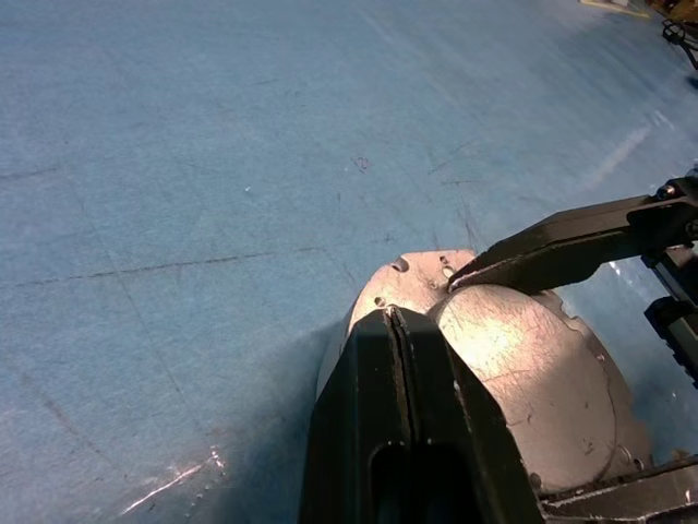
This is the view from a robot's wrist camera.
Q: How far is the spot at [304, 254] from where the picture was taken?
A: 0.708 metres
B: 1.461 metres
C: 0.166 metres
D: 0.343 metres
A: C
Q: Work out whether the spot at [296, 451] or the spot at [432, 100] is the more distant one.
A: the spot at [432, 100]
B: the spot at [296, 451]
A: A
Q: Given the spot at [426, 67] and the spot at [209, 380], return the one farther from the camera.
A: the spot at [426, 67]
B: the spot at [209, 380]
A: A
Q: depth of the spot at [524, 255]
A: 0.231 metres
B: 0.122 metres
C: 0.065 metres
D: 0.436 metres
A: B
Q: What's the straight distance from the spot at [432, 100] over to the spot at [304, 254]?
A: 0.336 metres
B: 0.170 metres
A: B
Q: how far away is the spot at [480, 59] from the camera in this shot
A: 0.163 metres
B: 0.357 metres
A: B
